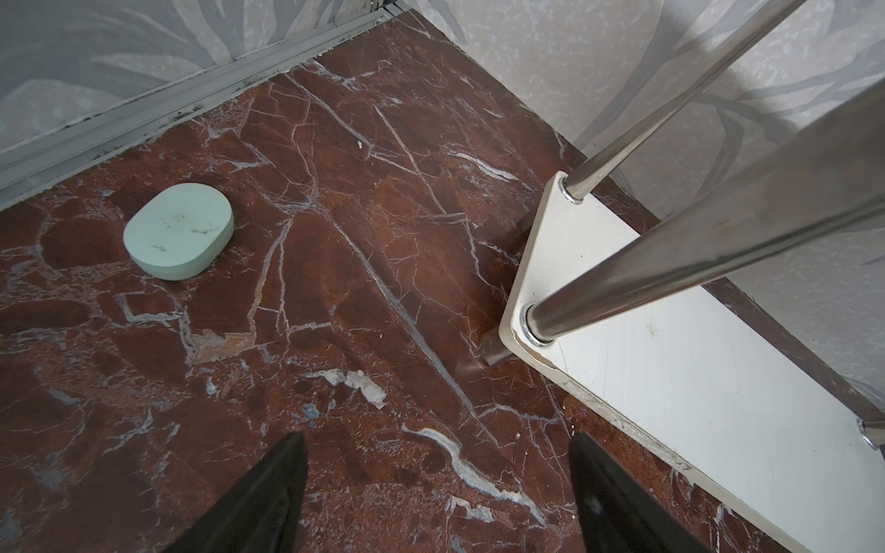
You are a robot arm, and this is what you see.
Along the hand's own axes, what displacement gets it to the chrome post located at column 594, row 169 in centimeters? I can touch the chrome post located at column 594, row 169 with my fingertips by moving 14.2 cm right, 4.1 cm up and 22.7 cm forward.
